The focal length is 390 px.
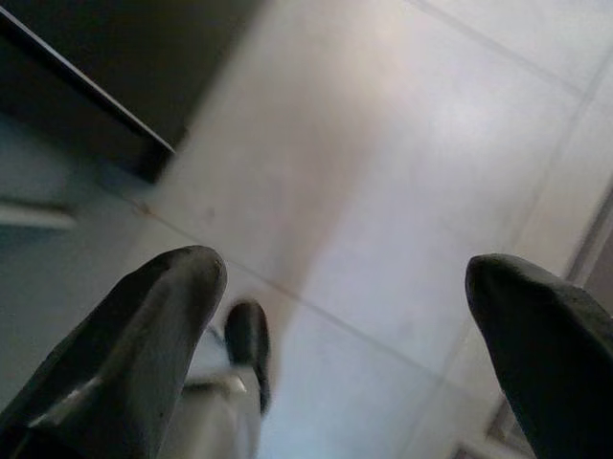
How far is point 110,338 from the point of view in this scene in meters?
0.060

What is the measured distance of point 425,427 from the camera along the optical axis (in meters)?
0.691

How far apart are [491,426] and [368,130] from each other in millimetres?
582

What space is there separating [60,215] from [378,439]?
67.6 centimetres

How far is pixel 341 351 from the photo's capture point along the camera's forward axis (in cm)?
68.5

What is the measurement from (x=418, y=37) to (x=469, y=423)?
28.22 inches

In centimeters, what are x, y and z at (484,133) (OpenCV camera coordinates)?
(34.1, -17.6, 73.8)

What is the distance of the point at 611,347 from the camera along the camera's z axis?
61mm

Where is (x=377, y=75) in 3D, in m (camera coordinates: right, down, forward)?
(0.132, -0.278, 0.714)

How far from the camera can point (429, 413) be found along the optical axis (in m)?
0.692

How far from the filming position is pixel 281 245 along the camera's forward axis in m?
0.685

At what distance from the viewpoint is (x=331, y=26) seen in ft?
2.335

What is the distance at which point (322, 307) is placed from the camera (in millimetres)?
686

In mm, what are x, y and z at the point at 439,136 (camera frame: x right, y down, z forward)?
(247, -166, 718)

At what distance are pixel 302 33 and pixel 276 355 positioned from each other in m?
0.582

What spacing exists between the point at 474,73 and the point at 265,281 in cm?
56.0

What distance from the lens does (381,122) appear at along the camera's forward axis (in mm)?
710

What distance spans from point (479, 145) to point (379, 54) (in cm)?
25.6
